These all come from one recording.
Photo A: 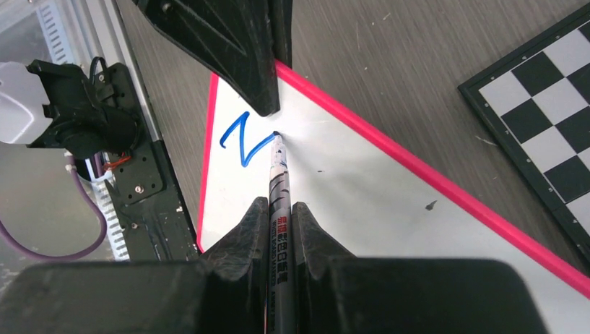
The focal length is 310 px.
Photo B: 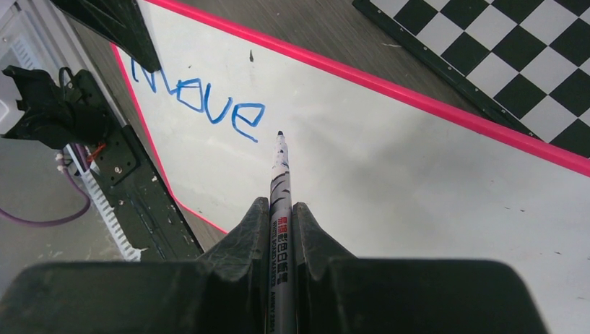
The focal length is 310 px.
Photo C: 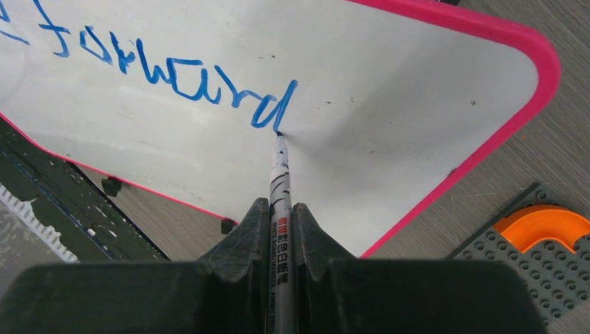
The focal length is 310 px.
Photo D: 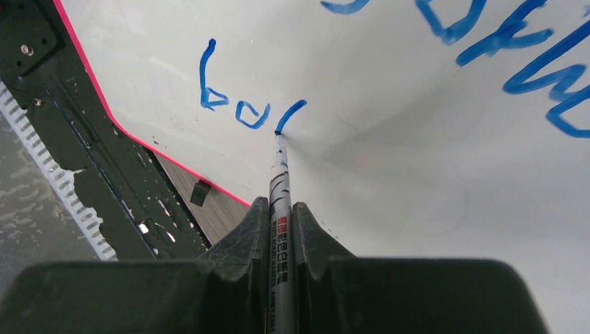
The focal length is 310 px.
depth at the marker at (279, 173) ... 15.3 centimeters
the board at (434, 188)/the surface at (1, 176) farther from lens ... the surface at (1, 176)
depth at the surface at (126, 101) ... 24.8 centimeters
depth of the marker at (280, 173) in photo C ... 15.1 centimeters
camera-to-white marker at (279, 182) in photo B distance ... 14.2 centimeters
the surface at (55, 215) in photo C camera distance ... 43.3 centimeters
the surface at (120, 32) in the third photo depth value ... 17.2 centimeters
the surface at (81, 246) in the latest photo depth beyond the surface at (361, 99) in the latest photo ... 21.7 centimeters
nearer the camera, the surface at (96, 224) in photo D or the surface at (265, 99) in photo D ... the surface at (265, 99) in photo D
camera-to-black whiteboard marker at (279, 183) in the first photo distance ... 14.6 centimeters
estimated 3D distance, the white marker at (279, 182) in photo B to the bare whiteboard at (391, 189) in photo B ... 9.0 centimeters
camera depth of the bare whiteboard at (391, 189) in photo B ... 20.0 centimeters
